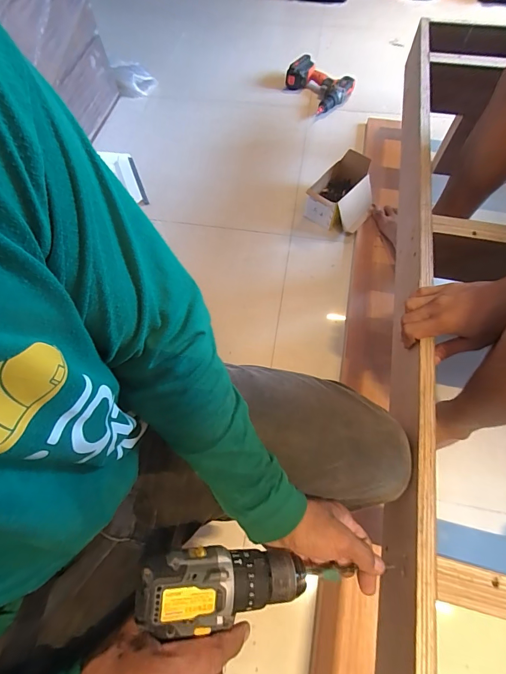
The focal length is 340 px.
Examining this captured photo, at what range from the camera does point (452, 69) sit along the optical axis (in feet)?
2.751

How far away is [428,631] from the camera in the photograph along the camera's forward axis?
1.197ft

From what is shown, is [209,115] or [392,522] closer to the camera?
[392,522]

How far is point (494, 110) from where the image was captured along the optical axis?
58.8cm

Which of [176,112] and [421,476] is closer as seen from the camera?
[421,476]

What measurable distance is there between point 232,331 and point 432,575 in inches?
22.70

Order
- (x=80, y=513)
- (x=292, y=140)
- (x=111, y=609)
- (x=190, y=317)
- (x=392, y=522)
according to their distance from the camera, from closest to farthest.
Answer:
(x=80, y=513) → (x=190, y=317) → (x=111, y=609) → (x=392, y=522) → (x=292, y=140)

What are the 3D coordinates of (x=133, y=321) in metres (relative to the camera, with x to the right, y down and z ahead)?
(-0.090, -0.013, 0.253)

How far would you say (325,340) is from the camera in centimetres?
81.5

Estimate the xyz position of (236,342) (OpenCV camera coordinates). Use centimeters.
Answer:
(-4.3, 0.9, 82.3)

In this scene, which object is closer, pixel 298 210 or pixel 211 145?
pixel 298 210

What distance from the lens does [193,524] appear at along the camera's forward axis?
0.430 meters

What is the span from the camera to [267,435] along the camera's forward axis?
1.315ft

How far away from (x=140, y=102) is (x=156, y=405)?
1390mm

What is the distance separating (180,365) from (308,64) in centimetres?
144.3

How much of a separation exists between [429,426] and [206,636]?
0.326 m

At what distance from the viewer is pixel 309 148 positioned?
1.102 m

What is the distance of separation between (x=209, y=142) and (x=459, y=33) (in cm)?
78.7

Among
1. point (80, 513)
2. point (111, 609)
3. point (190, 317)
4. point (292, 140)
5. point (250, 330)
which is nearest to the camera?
point (80, 513)

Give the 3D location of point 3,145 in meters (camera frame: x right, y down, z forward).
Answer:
(-0.095, -0.073, 0.122)

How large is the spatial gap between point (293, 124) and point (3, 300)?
1354 mm

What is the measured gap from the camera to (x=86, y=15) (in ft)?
3.190

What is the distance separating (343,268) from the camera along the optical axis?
0.912 metres
